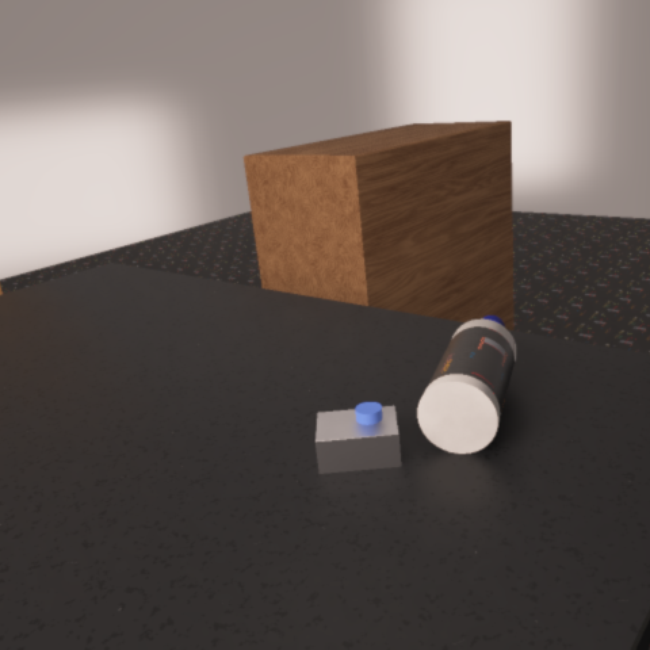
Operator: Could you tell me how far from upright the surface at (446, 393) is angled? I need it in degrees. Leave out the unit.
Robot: 0
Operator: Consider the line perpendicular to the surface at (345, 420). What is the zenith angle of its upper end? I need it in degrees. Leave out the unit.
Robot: 0
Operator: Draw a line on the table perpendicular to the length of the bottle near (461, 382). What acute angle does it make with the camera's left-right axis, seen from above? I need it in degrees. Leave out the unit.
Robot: 23
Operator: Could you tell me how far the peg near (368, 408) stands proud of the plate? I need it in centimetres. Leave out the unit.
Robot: 1.0
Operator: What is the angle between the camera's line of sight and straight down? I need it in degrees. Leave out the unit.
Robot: 70
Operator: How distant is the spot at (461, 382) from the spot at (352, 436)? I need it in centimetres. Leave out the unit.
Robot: 10.2
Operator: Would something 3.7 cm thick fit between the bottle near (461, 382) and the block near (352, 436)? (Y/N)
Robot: N
